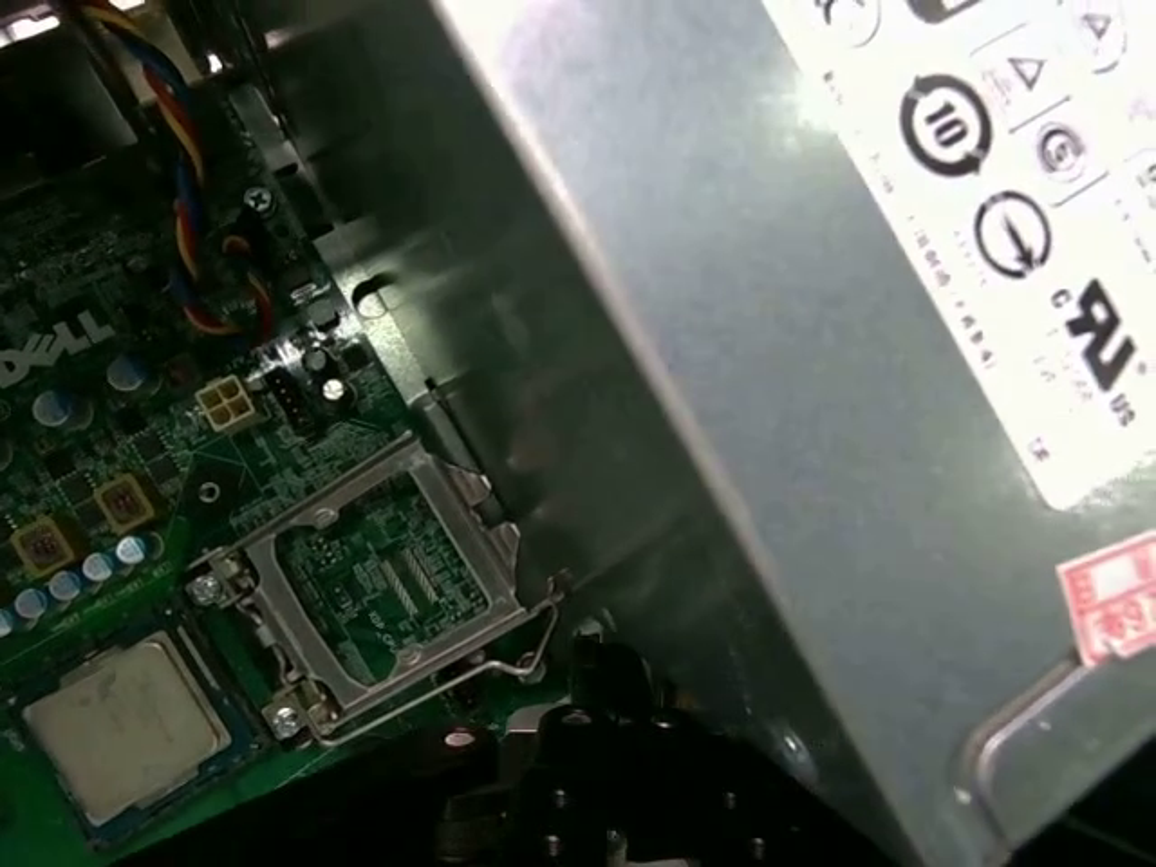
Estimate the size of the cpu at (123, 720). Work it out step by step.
Real span ≈ 3.4 cm
Opposite edges: (88, 665), (170, 793)
Span in pixels = √((170 − 88)² + (793 − 665)²) = 152 px
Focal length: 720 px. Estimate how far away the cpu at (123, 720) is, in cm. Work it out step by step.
Distance = focal length × real span ÷ span in pixels = 720 × 3.4 ÷ 152 = 16.1 cm
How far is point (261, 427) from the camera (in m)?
0.170
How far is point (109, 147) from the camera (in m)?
0.139
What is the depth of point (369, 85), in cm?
6.7
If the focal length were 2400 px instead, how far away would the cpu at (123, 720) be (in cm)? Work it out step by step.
Distance = focal length × real span ÷ span in pixels = 2400 × 3.4 ÷ 152 = 53.7 cm
